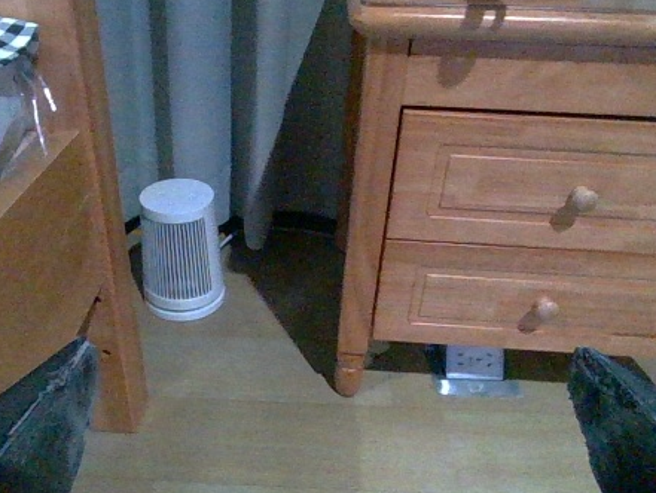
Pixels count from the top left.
What's the distance to point 548,295 from the camera position? Reply in plain English.
The distance between the lens and point 548,295 is 70.7 centimeters.
More than 30 centimeters between the camera and point 350,258? Answer yes or no.
Yes.
Depth-wise, which is further back, point 644,133 or point 274,344? Reply in plain English.
Comparing point 644,133 with point 274,344, the object at greater depth is point 274,344.
